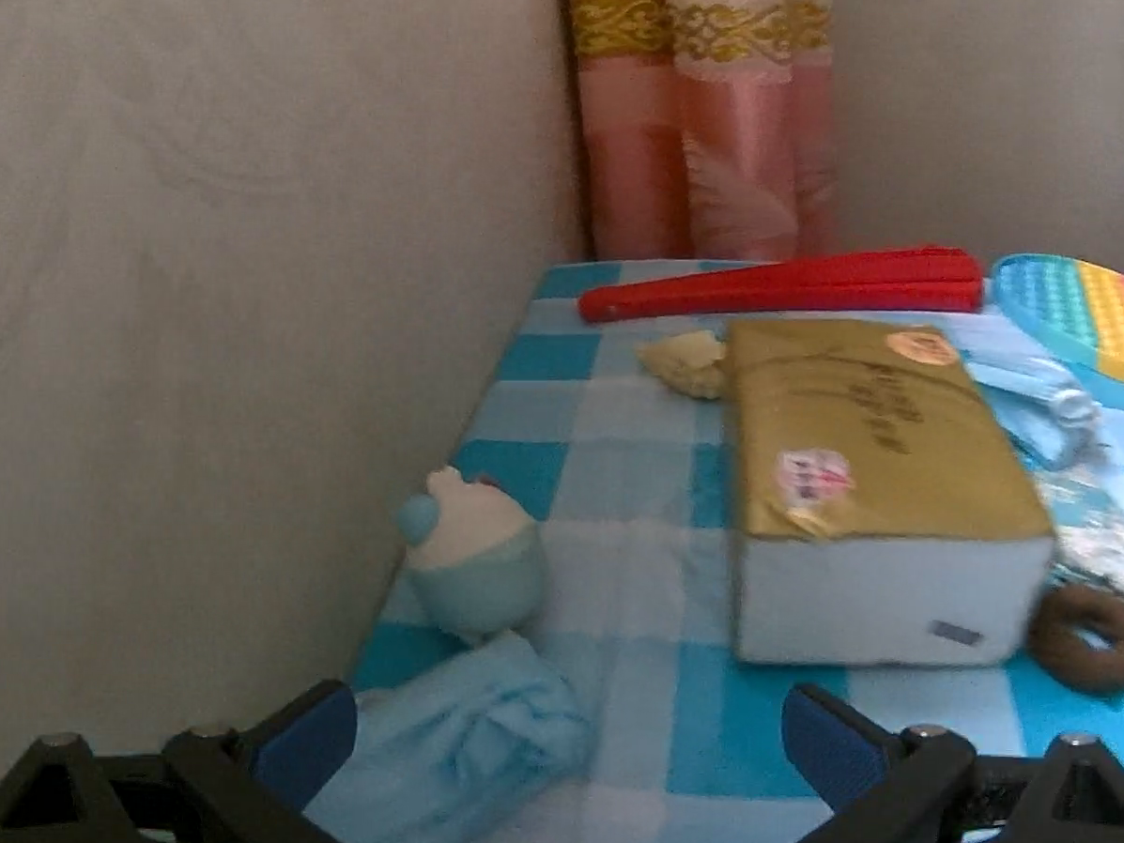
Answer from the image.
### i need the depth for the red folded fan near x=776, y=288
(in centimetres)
40.7 centimetres or so.

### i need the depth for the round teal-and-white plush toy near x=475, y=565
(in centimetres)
21.2 centimetres or so.

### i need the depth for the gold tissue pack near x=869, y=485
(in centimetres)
18.2 centimetres or so.

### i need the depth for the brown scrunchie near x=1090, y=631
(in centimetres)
19.4 centimetres or so.

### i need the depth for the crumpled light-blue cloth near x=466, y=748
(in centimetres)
17.3 centimetres or so.

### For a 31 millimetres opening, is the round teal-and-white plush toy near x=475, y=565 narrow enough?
no

